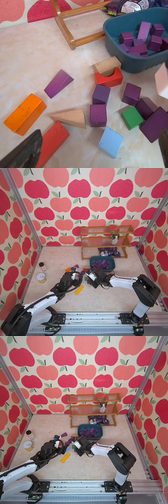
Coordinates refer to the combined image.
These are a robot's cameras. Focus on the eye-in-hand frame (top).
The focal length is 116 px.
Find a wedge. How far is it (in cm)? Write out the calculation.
Position in the image: (58, 83)
Edges: (47, 94), (67, 74)
Apparent span = sqrt((67 - 47)**2 + (94 - 74)**2) = 28 px
True span ~ 6.0 cm
Distance from the camera = focal length * true span / apparent span = 116 * 6.0 / 28 = 24.9 cm
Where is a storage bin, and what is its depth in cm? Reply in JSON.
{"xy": [136, 65], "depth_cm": 25.5}
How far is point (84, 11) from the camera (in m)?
0.452
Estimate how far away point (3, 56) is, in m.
0.321
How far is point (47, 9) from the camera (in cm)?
46.2
